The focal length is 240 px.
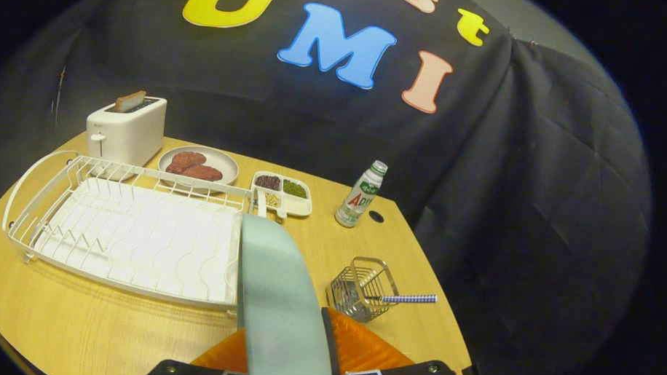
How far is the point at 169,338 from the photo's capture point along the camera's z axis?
190 millimetres

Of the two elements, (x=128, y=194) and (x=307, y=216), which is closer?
(x=128, y=194)

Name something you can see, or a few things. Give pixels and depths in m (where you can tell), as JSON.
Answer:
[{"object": "small wire basket", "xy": [362, 287]}, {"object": "pale green plate", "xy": [279, 325]}, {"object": "white wire dish rack", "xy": [127, 231]}, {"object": "spoon", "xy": [406, 299], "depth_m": 0.288}, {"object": "white toaster", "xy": [127, 129], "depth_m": 0.319}, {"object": "small divided tray", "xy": [282, 192], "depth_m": 0.578}]

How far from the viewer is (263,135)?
0.769 m

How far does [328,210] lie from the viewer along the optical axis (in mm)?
627

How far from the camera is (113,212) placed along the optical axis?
1.006 ft

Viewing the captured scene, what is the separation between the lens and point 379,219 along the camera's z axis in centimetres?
70.9

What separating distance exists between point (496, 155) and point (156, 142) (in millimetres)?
1196

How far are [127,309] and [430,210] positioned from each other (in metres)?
1.137

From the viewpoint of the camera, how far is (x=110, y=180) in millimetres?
348

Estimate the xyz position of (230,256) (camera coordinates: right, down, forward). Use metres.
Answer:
(-0.174, 0.132, 0.361)

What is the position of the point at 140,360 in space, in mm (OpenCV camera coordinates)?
(-231, 233, 136)

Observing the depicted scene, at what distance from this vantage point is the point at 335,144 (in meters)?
0.868

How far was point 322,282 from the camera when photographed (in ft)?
1.319

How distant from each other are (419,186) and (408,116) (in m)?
0.389

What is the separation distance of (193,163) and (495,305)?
1109 millimetres

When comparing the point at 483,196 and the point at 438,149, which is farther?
the point at 438,149

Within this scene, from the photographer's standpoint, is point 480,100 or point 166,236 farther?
point 480,100
